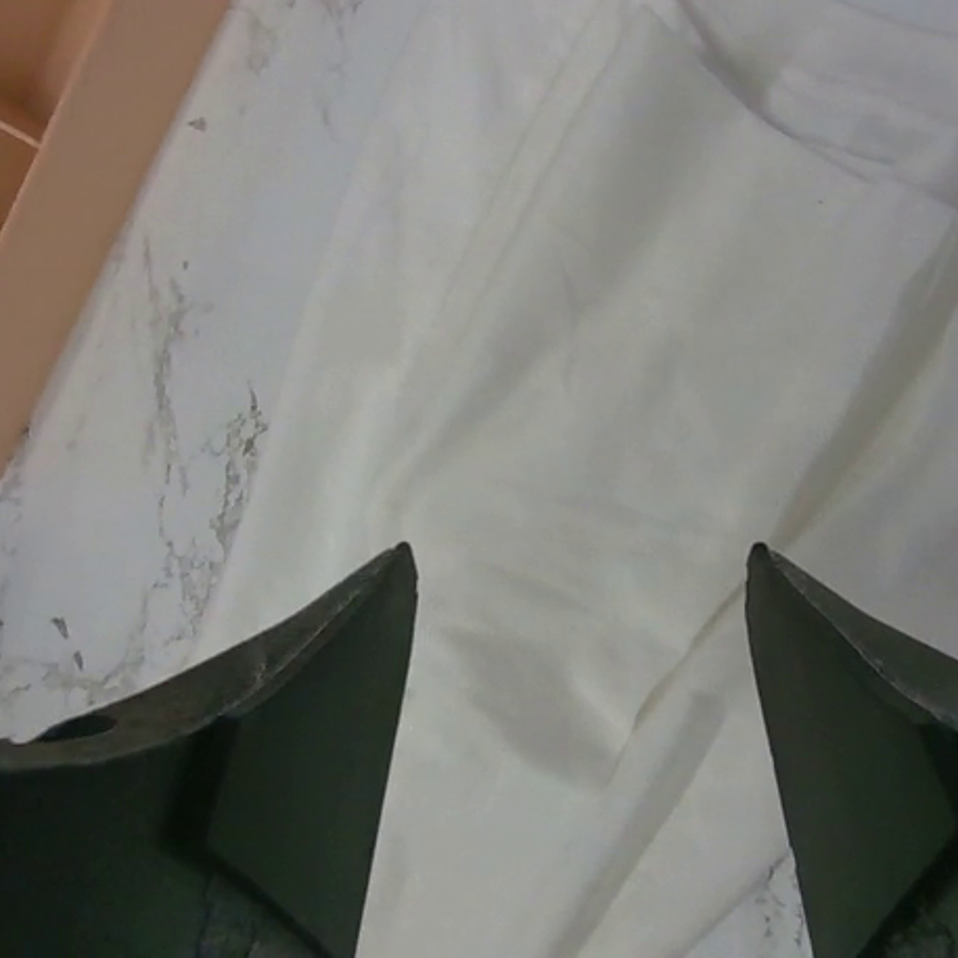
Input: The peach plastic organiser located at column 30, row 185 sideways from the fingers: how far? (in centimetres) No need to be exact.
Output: left 22 centimetres
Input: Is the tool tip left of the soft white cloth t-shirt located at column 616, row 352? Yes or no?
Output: yes
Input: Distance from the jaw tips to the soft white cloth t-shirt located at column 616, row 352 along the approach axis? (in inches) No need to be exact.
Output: ~4 inches
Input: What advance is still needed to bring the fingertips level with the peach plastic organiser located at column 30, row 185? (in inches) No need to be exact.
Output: ~9 inches
